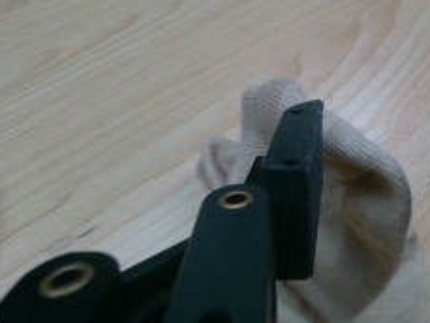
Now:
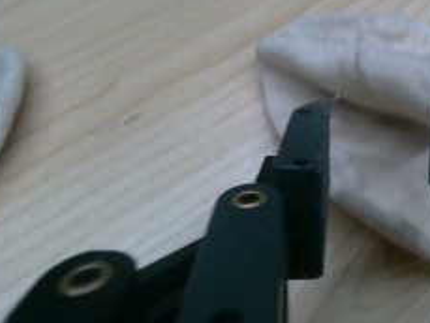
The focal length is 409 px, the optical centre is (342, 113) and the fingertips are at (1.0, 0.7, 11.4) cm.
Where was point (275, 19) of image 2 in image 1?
[228, 120]
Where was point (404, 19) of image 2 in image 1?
[347, 118]
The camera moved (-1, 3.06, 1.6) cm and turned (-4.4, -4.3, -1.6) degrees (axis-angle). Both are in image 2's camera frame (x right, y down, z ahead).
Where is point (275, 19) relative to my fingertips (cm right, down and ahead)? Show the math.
In image 1: (228, 120)
Lens distortion: small
Corrected for the turn = (228, 120) rotated by (4.4, 4.3, 1.6) degrees = (261, 86)
Parallax in y = 86 − 19 = 67 px
Pixels from centre = 86 − 113 = -27 px
Depth = (focal length × move down − pixels from centre × move ahead) ÷ parallax = (409 × 3.06 − (-27) × 1.6) ÷ 67 = (1251.54 − (-43.2)) ÷ 67 = 1294.74 ÷ 67 = 19.3 cm
Right of the camera = (x − centre x) × depth ÷ focal length = (275 − 342) × 19.3 ÷ 409 = -3.2 cm
Down from the camera = (y − centre y) × depth ÷ focal length = (19 − 113) × 19.3 ÷ 409 = -4.4 cm
From the fingertips = (right, down, depth) − fingertips = (-3.2, -4.4, 19.3) − (1.0, 0.7, 11.4) = (-4.2, -5.1, 7.9) cm
If I closed now, would that point be between the fingertips? no
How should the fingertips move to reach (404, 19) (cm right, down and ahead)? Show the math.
In image 1: (347, 118)
Lens distortion: small
Corrected for the turn = (347, 118) rotated by (4.4, 4.3, 1.6) degrees = (378, 87)
Parallax in y = 87 − 19 = 68 px
Pixels from centre = 87 − 113 = -26 px
Depth = (focal length × move down − pixels from centre × move ahead) ÷ parallax = (409 × 3.06 − (-26) × 1.6) ÷ 68 = (1251.54 − (-41.6)) ÷ 68 = 1293.14 ÷ 68 = 19.0 cm
Right of the camera = (x − centre x) × depth ÷ focal length = (404 − 342) × 19.0 ÷ 409 = 2.9 cm
Down from the camera = (y − centre y) × depth ÷ focal length = (19 − 113) × 19.0 ÷ 409 = -4.4 cm
From the fingertips = (right, down, depth) − fingertips = (2.9, -4.4, 19.0) − (1.0, 0.7, 11.4) = (1.9, -5.1, 7.6) cm
If I closed now, would that point be between the fingertips? no
